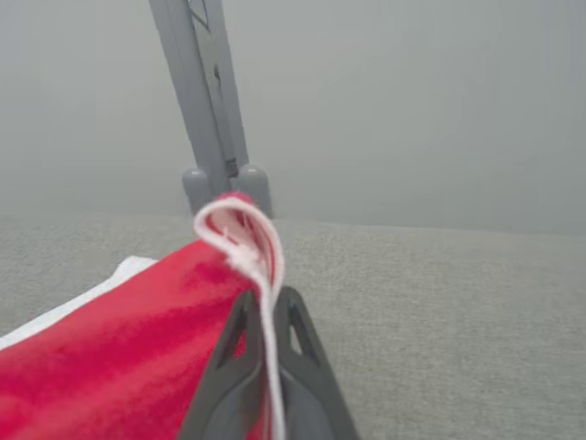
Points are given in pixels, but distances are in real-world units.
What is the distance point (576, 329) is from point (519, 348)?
0.113ft

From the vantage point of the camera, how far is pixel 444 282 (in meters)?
0.24

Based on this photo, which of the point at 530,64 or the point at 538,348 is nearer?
the point at 538,348

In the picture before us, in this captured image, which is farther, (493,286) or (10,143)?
(10,143)

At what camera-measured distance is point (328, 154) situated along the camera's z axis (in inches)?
20.03

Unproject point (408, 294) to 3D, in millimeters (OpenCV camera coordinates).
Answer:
(62, 41, 235)

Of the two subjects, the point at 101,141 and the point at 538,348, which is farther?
the point at 101,141

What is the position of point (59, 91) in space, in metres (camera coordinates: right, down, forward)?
(-0.295, -0.164, 0.515)

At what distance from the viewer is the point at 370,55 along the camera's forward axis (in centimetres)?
42.4

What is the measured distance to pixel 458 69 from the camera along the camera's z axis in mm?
417

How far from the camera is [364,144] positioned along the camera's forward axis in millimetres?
491

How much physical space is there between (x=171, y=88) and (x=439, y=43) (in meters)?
0.29

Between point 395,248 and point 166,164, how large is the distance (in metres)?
0.39

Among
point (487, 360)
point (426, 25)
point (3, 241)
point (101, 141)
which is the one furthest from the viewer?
point (101, 141)

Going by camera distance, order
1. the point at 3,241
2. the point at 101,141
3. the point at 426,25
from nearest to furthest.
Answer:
the point at 3,241 < the point at 426,25 < the point at 101,141

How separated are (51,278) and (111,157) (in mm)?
360

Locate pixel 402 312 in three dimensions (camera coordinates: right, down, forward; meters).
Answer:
(0.057, 0.048, 0.224)

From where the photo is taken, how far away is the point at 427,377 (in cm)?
19.4

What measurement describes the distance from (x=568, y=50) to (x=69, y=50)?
1.678 ft

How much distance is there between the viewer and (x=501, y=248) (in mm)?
269

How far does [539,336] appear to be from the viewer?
0.21m

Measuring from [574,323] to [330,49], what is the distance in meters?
0.32

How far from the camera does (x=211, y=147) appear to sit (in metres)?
0.54
